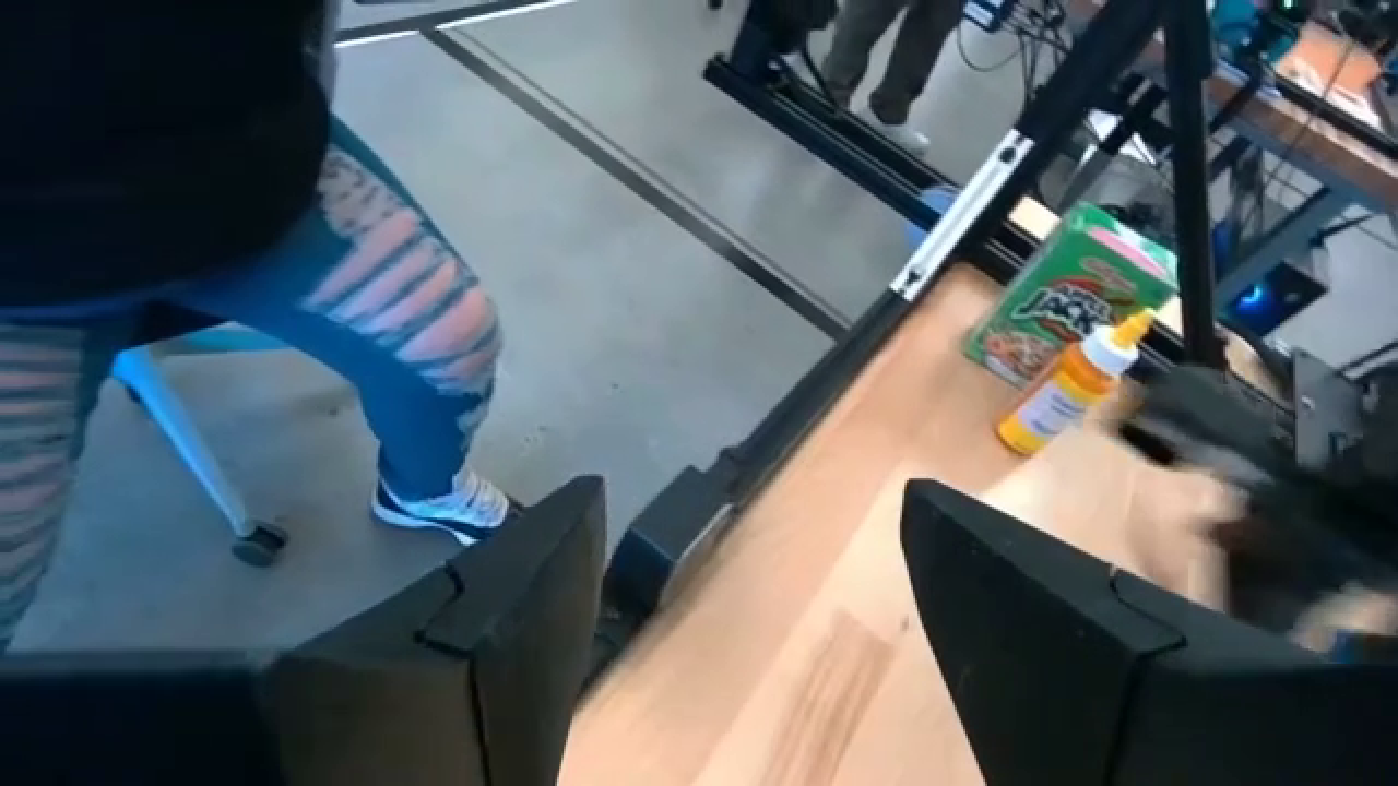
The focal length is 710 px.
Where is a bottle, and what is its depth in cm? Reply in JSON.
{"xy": [1080, 378], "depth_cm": 42.1}
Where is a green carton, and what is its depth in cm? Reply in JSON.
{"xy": [1099, 271], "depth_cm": 44.1}
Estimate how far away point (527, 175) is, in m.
1.878
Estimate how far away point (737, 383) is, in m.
1.631
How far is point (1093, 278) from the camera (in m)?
0.446
